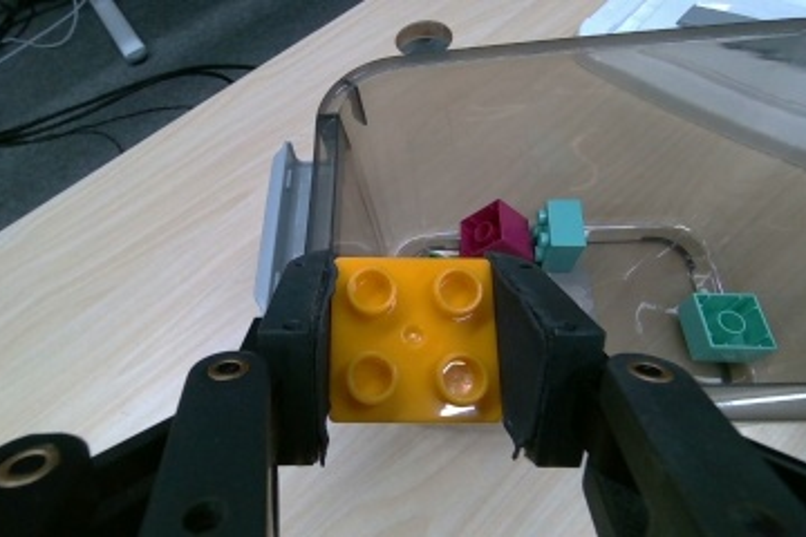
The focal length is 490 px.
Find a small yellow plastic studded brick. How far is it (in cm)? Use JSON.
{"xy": [415, 363], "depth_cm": 9.1}
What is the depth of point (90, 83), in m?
1.424
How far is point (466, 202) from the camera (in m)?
0.305
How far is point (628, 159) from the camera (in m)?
0.269
